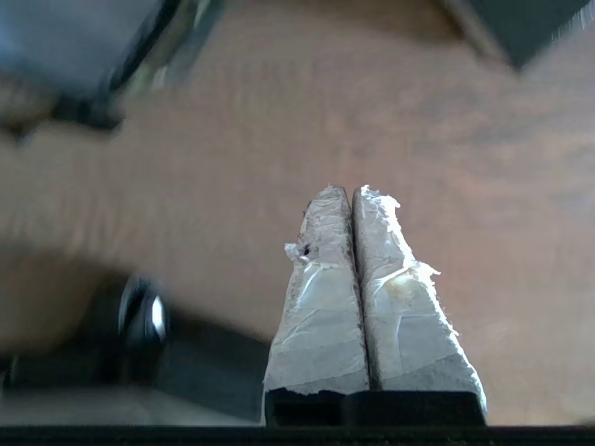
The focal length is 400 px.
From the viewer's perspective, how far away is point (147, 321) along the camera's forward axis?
58.0 cm

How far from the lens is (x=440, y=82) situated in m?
0.478

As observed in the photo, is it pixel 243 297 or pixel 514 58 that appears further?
pixel 243 297

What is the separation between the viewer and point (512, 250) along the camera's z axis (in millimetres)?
575

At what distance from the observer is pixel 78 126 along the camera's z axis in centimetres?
54.8

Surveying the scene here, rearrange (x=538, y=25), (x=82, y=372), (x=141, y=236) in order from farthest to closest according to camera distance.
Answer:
(x=141, y=236) → (x=82, y=372) → (x=538, y=25)

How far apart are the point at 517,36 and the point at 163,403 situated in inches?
19.41

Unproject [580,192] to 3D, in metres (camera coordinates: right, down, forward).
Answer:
(0.388, -0.041, 0.523)

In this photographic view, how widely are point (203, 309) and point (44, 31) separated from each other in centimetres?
45.0

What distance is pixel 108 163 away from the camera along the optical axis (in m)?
0.569

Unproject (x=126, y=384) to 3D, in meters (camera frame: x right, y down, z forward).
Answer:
(-0.185, 0.175, 0.433)

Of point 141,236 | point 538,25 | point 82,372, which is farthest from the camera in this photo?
point 141,236

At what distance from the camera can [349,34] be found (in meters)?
0.464

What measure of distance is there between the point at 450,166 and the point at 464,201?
5.7 centimetres

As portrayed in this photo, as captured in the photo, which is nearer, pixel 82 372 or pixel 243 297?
pixel 82 372

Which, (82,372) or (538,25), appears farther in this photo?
(82,372)

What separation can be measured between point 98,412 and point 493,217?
1.800ft

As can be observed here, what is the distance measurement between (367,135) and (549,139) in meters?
0.235

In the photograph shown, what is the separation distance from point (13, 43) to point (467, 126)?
49.2 cm

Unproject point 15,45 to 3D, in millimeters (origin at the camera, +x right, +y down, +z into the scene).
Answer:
(-254, -160, 365)

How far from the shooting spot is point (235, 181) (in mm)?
565

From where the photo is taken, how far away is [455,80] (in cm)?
47.4

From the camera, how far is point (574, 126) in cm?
48.4
